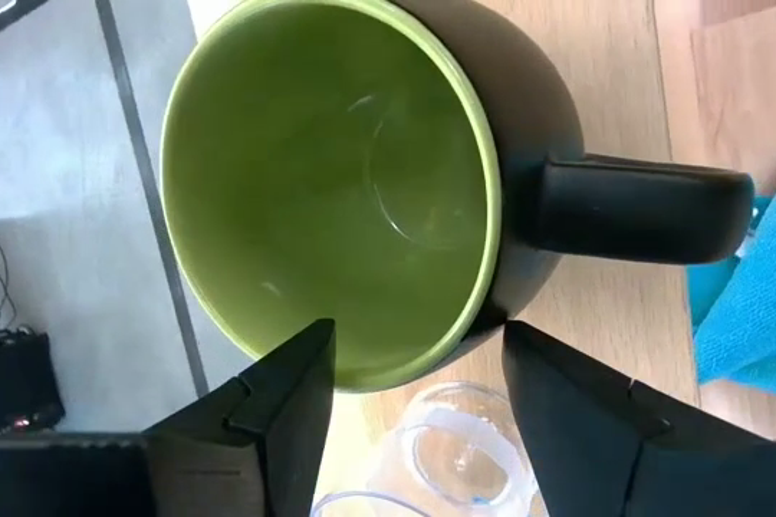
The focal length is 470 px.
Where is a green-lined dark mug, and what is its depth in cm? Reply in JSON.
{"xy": [351, 177], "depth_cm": 15.4}
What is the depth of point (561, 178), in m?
0.086
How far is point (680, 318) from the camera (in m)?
0.169
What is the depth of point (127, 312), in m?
1.777
